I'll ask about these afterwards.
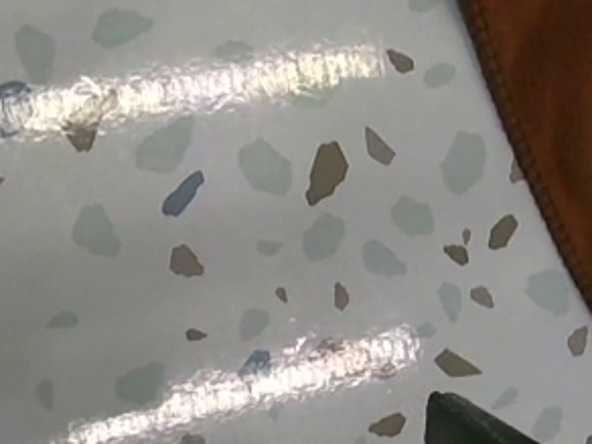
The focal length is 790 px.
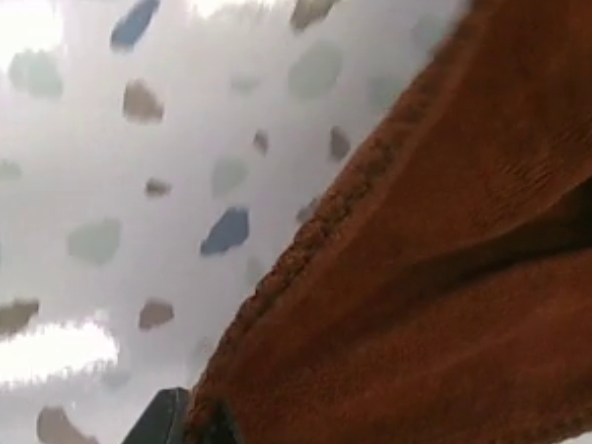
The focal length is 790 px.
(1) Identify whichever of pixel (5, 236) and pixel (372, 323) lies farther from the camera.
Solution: That's pixel (5, 236).
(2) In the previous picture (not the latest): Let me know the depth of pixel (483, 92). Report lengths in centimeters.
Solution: That's 26.9 cm.
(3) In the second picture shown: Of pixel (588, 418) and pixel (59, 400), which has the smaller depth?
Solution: That's pixel (588, 418).
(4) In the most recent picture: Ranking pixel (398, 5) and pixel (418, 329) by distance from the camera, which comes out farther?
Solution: Pixel (398, 5) is the more distant one.
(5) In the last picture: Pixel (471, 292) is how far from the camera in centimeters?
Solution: Around 17.3 cm.
